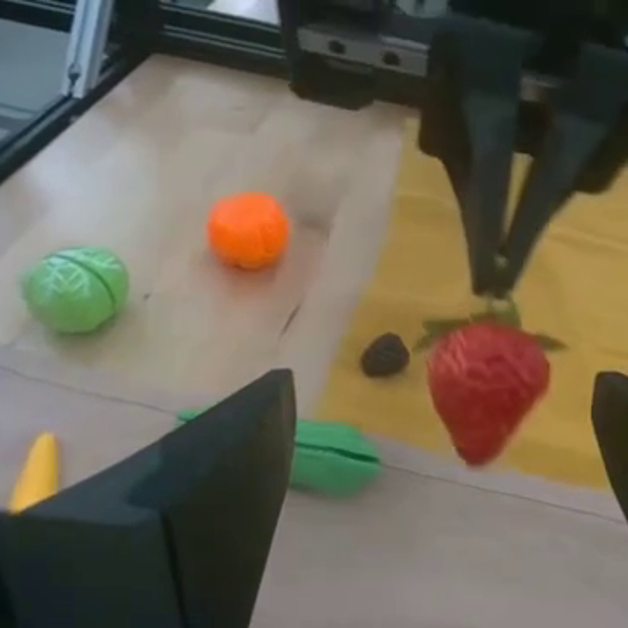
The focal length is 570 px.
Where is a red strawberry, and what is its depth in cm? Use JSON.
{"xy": [489, 365], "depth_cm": 13.8}
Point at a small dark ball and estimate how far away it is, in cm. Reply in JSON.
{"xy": [384, 360], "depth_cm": 31.9}
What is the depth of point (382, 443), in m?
0.295
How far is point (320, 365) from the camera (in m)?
0.325
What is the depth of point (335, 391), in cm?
31.4
